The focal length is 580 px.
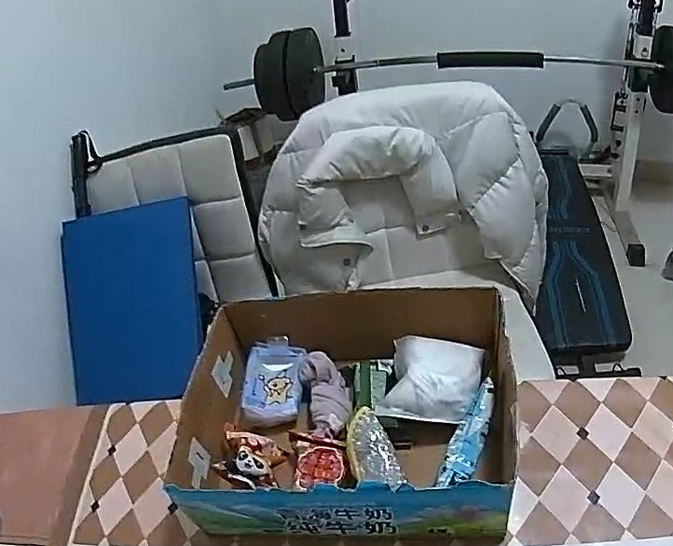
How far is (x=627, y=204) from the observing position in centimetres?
204.6

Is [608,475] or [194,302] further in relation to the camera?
[194,302]

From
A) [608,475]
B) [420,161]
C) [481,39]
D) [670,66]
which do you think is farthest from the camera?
[481,39]

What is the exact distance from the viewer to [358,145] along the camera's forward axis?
1.121m

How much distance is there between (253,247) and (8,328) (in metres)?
0.558

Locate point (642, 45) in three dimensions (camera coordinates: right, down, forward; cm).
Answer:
(95.8, -84.2, 165.6)

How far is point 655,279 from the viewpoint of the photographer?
1.794 metres

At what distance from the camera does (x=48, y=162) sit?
1.144 meters

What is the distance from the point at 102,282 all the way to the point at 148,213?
0.174m

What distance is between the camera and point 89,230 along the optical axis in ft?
3.909

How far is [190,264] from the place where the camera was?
1196 mm

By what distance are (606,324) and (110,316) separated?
1.285 metres

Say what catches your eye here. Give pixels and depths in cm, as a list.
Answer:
- mauve cloth (325,384): 65.1 cm
- white jacket (405,185): 118.7 cm
- yellow-rimmed plastic pack (372,451): 55.7 cm
- cardboard box (199,428): 61.0 cm
- blue tissue pack (271,376): 68.3 cm
- blue wrapper (470,437): 55.1 cm

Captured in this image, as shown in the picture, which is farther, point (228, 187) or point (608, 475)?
point (228, 187)

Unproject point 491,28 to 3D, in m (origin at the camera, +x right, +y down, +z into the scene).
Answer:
(0.506, -0.926, 1.933)

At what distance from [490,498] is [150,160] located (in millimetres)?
1049

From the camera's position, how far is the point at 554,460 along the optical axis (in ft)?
1.861

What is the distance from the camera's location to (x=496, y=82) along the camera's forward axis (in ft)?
6.821
